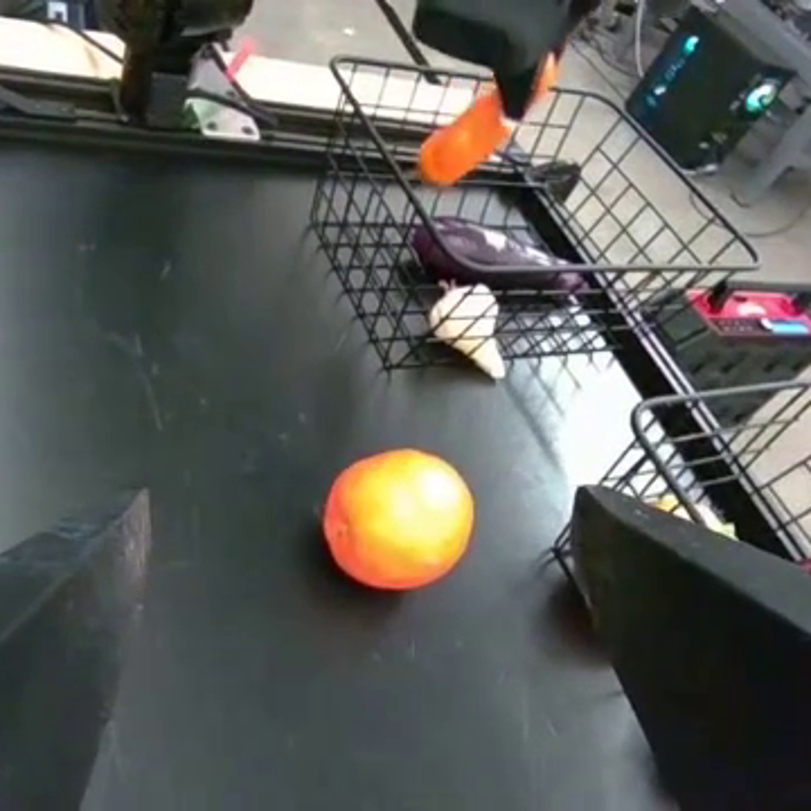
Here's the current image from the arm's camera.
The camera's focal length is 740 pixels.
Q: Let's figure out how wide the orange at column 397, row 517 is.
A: Approx. 8.1 centimetres.
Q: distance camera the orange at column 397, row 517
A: Approx. 36.4 centimetres.
